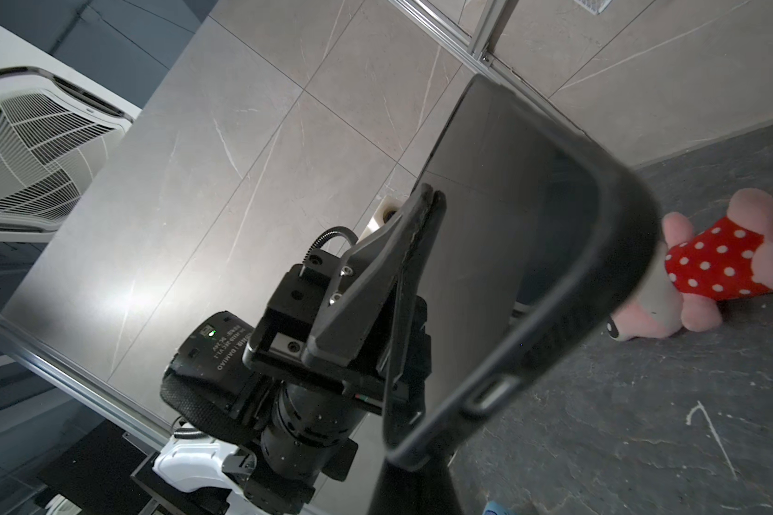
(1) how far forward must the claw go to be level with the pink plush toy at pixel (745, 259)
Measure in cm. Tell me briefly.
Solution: 20.5 centimeters in the pointing direction.
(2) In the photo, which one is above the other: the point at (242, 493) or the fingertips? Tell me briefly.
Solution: In the photo, the fingertips are above the point at (242, 493).
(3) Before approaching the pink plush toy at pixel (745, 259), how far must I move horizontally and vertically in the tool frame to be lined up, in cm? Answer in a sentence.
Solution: You'd move 31.1 centimeters to the right and 4.7 centimeters down.
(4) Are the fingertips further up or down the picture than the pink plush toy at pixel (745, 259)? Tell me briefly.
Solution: In the picture, the fingertips appear further down.
